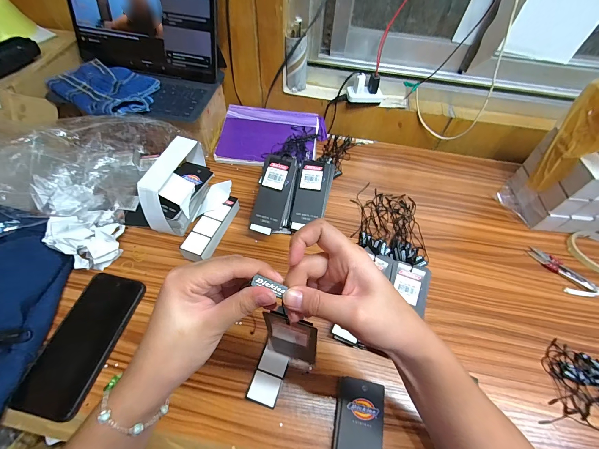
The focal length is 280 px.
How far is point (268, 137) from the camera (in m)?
0.590
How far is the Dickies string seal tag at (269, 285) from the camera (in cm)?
20.3
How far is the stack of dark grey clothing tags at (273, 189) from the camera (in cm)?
46.1
